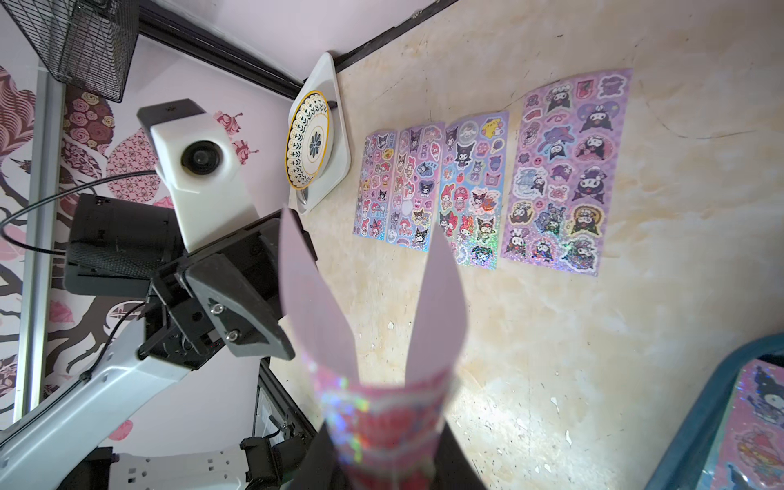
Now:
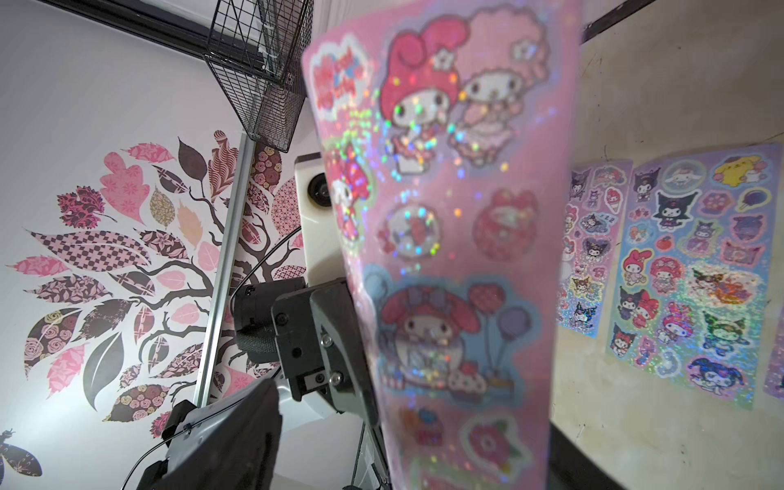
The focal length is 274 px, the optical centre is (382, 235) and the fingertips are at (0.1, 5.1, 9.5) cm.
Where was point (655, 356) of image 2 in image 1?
[456, 251]
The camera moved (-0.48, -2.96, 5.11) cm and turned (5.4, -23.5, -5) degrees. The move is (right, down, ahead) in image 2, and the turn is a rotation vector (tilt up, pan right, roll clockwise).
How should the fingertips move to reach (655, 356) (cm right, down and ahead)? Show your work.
Same point in image 1: (456, 251)
Lens distortion: small, but non-square pixels can throw off triangulation
Estimated depth ≈ 22.4 cm
Right of the camera ≈ 22.4 cm
Down from the camera ≈ 9.2 cm
From the fingertips = (right, down, depth) - fingertips = (22.4, 9.2, 22.4) - (0.1, 5.1, 9.5) = (22.3, 4.1, 12.9) cm
Between the fingers? no
